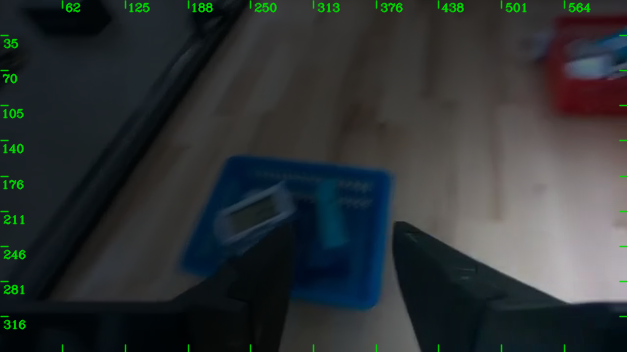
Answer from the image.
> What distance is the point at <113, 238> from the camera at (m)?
0.335 metres
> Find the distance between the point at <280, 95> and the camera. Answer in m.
0.426 metres
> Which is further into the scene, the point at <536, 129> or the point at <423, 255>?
the point at <536, 129>
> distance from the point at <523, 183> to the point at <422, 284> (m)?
0.287 metres
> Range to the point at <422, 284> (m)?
0.083 metres
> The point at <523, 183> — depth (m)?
0.309 metres
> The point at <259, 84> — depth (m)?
0.444 metres
